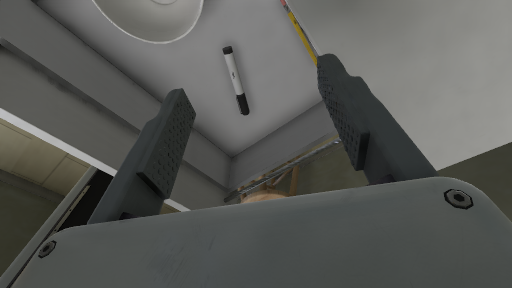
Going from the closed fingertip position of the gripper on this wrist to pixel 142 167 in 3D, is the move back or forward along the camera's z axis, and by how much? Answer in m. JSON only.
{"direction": "back", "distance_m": 0.052}

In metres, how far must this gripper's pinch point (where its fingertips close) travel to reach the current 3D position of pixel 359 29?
0.104

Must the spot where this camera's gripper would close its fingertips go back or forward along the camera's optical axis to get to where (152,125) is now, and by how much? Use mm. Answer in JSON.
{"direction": "back", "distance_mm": 31}

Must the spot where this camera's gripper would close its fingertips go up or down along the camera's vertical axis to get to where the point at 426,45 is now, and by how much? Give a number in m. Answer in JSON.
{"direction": "up", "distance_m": 0.043}

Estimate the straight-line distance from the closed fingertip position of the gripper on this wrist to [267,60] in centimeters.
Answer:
27.2

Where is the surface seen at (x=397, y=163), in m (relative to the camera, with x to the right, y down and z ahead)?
(0.041, 0.006, 0.062)

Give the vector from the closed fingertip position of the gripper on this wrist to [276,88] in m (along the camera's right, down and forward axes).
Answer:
(0.044, -0.072, 0.281)

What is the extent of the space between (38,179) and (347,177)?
2112mm

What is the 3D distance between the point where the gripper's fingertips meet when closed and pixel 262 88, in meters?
0.291

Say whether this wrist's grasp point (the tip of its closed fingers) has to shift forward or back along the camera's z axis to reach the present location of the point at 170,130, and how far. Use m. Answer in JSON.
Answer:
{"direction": "back", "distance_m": 0.028}

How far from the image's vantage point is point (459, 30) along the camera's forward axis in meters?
0.169

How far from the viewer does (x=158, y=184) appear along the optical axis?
96 millimetres

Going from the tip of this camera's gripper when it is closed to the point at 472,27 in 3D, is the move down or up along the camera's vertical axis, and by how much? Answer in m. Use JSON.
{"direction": "up", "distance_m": 0.053}

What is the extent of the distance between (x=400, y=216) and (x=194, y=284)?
4.1 cm

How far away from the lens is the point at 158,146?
10.1 centimetres

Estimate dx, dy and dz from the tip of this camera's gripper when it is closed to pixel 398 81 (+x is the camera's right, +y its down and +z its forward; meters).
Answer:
(0.136, -0.019, 0.056)

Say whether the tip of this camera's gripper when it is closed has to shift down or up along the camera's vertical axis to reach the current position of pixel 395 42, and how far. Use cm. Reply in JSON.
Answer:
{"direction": "up", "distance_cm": 4.5}

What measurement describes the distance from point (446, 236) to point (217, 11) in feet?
1.271

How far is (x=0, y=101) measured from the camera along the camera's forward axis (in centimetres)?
24.6

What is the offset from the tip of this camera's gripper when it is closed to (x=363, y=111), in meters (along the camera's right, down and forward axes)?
(0.044, 0.027, -0.060)
